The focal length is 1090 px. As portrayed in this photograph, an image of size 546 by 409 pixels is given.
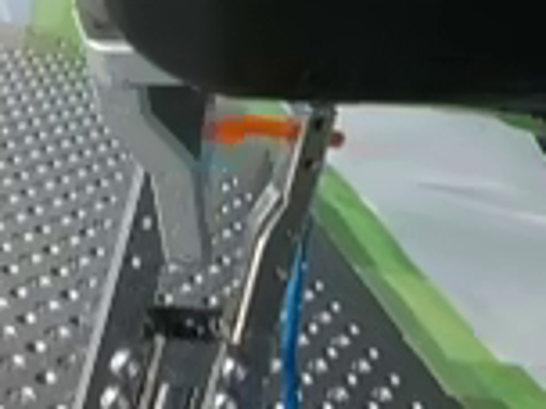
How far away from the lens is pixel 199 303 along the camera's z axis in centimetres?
46.4

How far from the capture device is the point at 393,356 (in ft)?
1.512

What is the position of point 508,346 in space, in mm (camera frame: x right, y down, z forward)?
(109, 66, 501)

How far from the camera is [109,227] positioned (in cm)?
51.2

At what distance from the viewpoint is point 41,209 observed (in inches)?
20.21

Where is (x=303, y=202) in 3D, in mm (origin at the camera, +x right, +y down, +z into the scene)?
(5, 0, 180)

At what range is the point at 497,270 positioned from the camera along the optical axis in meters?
0.603

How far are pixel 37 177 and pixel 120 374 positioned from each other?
38.1 cm

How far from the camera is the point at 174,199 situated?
162mm

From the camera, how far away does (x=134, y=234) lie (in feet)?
0.553

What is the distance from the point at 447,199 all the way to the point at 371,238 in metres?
0.136

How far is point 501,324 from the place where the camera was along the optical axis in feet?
1.720

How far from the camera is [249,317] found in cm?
18.6

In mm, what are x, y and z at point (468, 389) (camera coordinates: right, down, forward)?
(82, 77, 453)

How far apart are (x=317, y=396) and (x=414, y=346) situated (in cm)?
7.5
